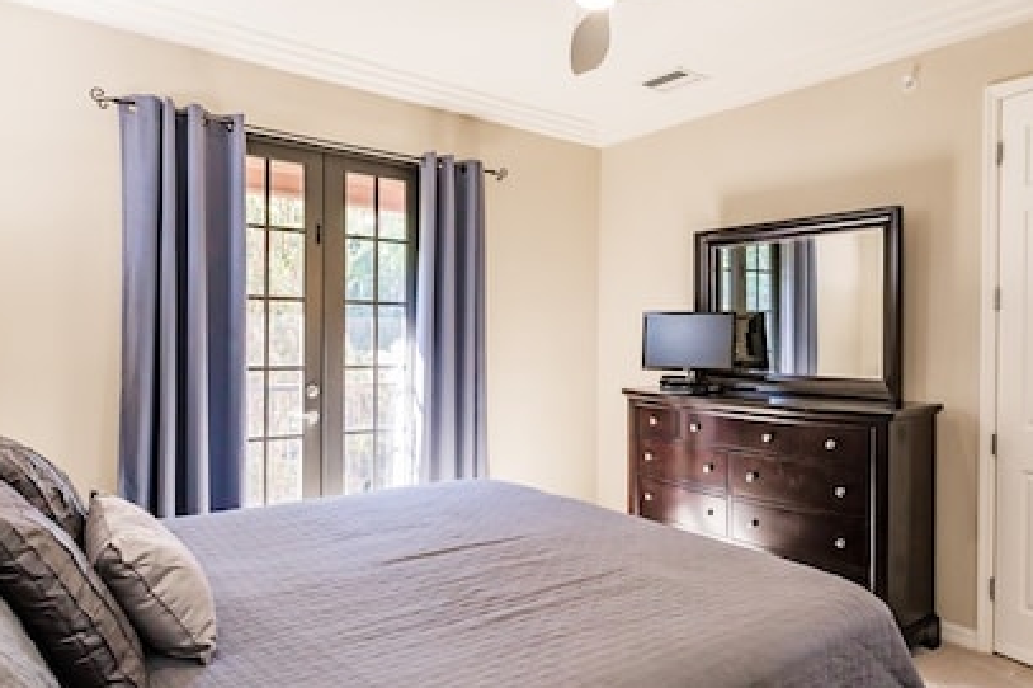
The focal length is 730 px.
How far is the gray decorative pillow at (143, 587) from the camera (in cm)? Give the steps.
Endpoints: (97, 492), (208, 660)
True span ~ 39.2 cm
Apparent span = sqrt((208 - 97)**2 + (660 - 492)**2) = 201 px
Distance = focal length * true span / apparent span = 730 * 39.2 / 201 = 142.4 cm
